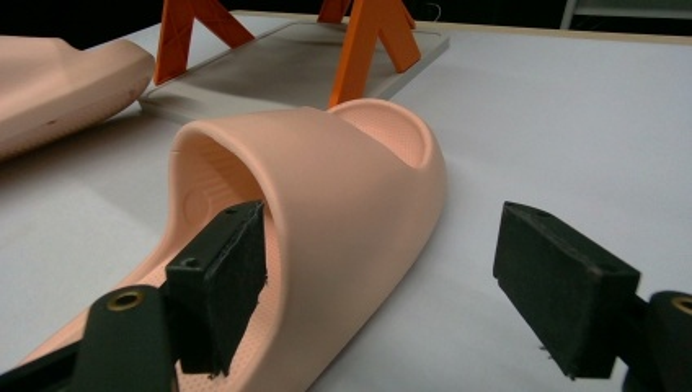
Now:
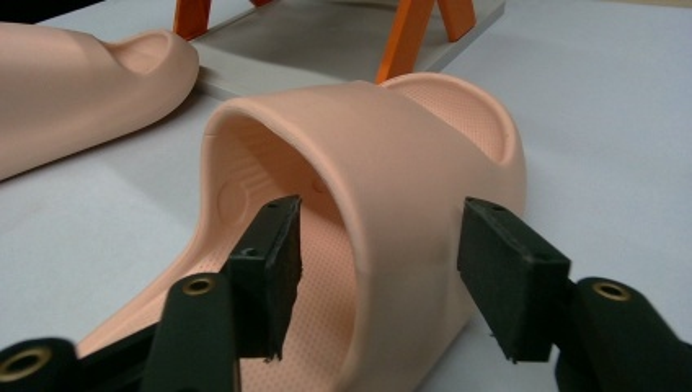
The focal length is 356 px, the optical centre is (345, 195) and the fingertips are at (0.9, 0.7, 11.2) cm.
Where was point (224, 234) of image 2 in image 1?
[189, 235]
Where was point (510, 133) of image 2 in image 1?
[428, 144]
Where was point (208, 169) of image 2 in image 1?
[173, 179]
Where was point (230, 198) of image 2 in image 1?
[195, 204]
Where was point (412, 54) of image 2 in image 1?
[359, 84]
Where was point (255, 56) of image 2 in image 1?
[227, 91]
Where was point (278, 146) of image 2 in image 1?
[233, 160]
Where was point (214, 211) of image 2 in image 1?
[181, 215]
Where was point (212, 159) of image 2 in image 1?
[178, 171]
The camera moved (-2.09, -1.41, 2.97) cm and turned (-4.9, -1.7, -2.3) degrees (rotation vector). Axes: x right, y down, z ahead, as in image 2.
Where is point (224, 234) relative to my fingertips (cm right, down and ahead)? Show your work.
In image 1: (189, 235)
Lens distortion: small
Corrected for the turn = (189, 235) rotated by (4.9, 1.7, 2.3) degrees = (201, 198)
Disparity in y = 198 − 234 = -36 px
Pixels from centre = 198 − 195 = 3 px
Depth = (focal length × move down − pixels from centre × move ahead) / disparity = (356 × (-1.41) − 3 × 2.97) / (-36) = (-501.96 − 8.91) / (-36) = -510.87 / (-36) = 14.2 cm
Right of the camera = (x − centre x) × depth / focal length = (224 − 345) × 14.2 / 356 = -4.8 cm
Down from the camera = (y − centre y) × depth / focal length = (234 − 195) × 14.2 / 356 = 1.6 cm
Offset = (right, down, depth) − fingertips = (-4.8, 1.6, 14.2) − (0.9, 0.7, 11.2) = (-5.7, 0.9, 3.0) cm
Between the fingers? no
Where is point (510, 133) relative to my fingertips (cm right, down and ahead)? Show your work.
In image 1: (428, 144)
Lens distortion: small
Corrected for the turn = (428, 144) rotated by (4.9, 1.7, 2.3) degrees = (443, 116)
Disparity in x = 443 − 510 = -67 px
Pixels from centre = 443 − 345 = 98 px
Depth = (focal length × move right − pixels from centre × move ahead) / disparity = (356 × (-2.09) − 98 × 2.97) / (-67) = (-744.04 − 291.06) / (-67) = -1035.1 / (-67) = 15.4 cm
Right of the camera = (x − centre x) × depth / focal length = (510 − 345) × 15.4 / 356 = 7.1 cm
Down from the camera = (y − centre y) × depth / focal length = (133 − 195) × 15.4 / 356 = -2.7 cm
Offset = (right, down, depth) − fingertips = (7.1, -2.7, 15.4) − (0.9, 0.7, 11.2) = (6.2, -3.4, 4.2) cm
Between the fingers? no
